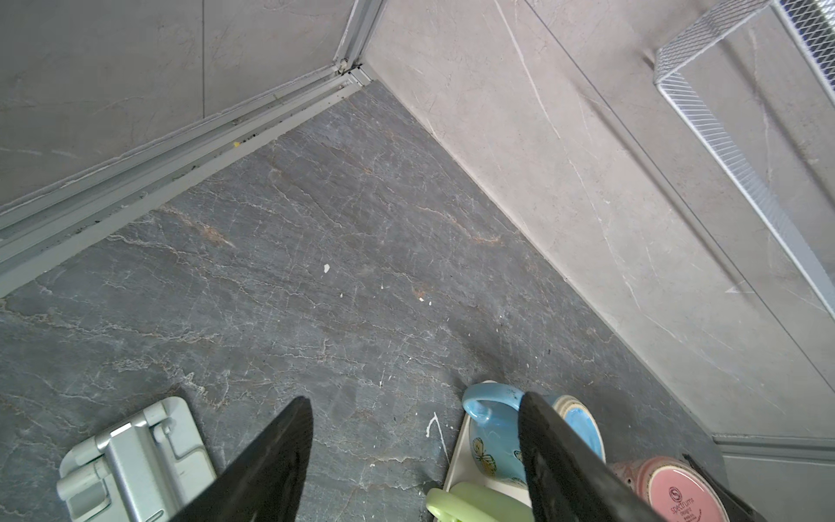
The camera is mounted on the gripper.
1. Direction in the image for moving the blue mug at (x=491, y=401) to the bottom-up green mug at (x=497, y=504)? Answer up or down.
down
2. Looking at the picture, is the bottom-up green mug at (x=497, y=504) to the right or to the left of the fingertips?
right
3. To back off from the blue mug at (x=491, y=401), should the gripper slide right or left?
left
